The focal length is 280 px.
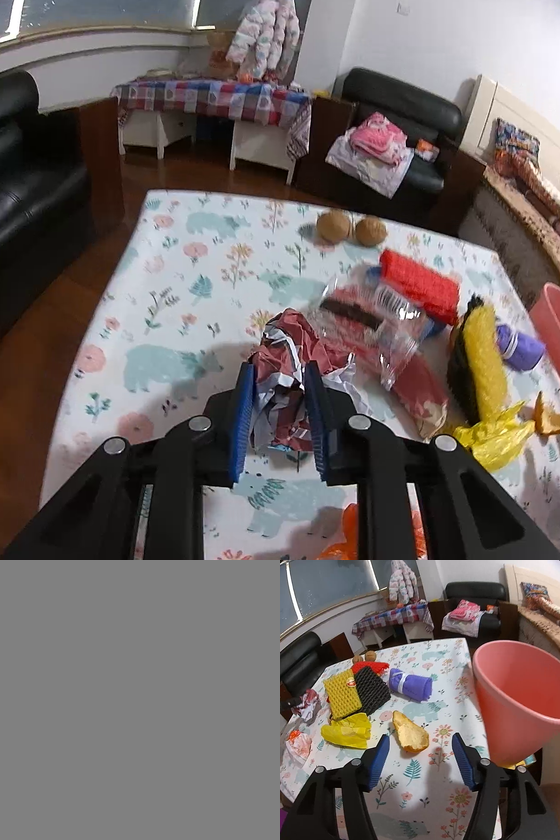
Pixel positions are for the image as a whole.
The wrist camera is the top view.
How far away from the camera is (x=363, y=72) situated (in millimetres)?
1452

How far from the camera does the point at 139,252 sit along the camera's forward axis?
242 millimetres

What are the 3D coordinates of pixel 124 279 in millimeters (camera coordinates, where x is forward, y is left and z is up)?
(214, 131, 2)

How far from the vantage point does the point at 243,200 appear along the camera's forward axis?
1.063 ft

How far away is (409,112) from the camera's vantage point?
4.694 feet

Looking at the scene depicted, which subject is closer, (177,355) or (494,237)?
(177,355)

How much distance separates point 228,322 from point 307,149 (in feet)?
4.378

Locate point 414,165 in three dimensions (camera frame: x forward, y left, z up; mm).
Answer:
(1243, -680, 593)

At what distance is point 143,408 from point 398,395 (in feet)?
0.567

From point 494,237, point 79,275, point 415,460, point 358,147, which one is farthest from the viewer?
point 358,147

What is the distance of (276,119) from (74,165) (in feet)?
3.289

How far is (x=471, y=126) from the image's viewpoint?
138.1 cm

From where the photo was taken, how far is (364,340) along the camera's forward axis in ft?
0.621

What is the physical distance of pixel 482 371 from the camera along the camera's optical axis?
15.0 cm

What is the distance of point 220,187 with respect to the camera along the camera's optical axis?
145.6 centimetres

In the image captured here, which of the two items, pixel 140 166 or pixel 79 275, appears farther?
pixel 140 166

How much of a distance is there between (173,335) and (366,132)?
141.0 centimetres
